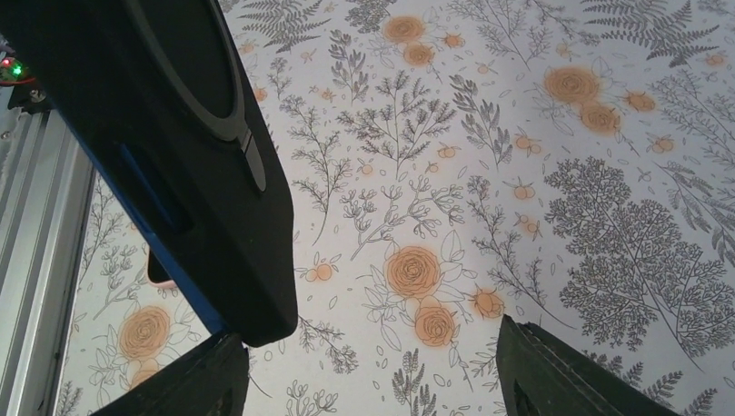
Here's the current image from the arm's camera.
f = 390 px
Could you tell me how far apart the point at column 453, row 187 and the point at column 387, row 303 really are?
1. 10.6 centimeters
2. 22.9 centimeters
1
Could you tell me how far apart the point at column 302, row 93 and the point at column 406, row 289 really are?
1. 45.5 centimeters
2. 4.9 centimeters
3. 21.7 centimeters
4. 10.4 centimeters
3
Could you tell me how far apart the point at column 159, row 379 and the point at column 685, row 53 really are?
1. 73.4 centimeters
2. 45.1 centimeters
2
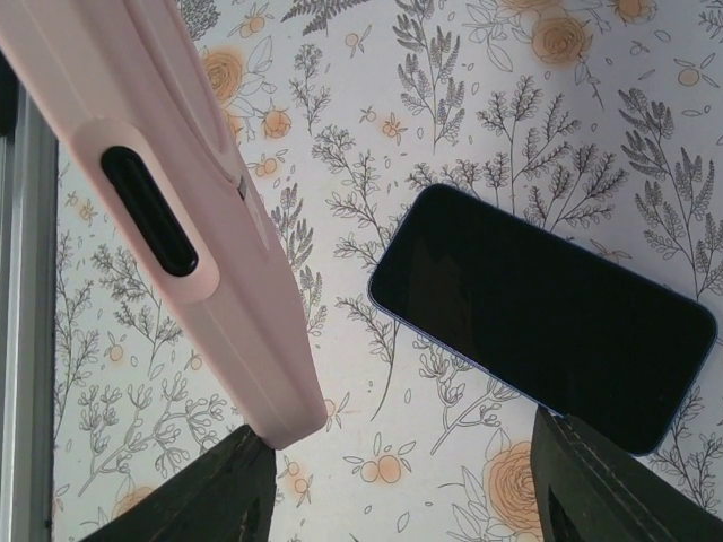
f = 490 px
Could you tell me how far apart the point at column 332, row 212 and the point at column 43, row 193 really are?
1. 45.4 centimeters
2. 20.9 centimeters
2
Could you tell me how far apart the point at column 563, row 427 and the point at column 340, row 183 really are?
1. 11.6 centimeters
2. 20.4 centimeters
2
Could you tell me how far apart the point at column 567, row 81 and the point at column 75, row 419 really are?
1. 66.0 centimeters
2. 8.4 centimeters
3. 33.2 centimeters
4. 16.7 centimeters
3
